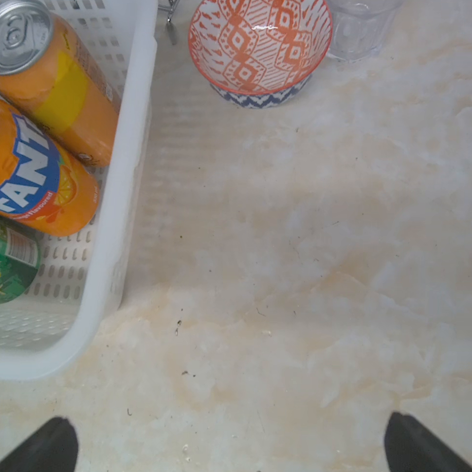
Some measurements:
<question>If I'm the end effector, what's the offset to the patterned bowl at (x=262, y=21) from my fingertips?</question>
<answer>The move is 2.5 centimetres right, 11.5 centimetres up and 29.0 centimetres forward.</answer>
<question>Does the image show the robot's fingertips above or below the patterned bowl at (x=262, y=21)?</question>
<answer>The robot's fingertips appear below the patterned bowl at (x=262, y=21) in the image.</answer>
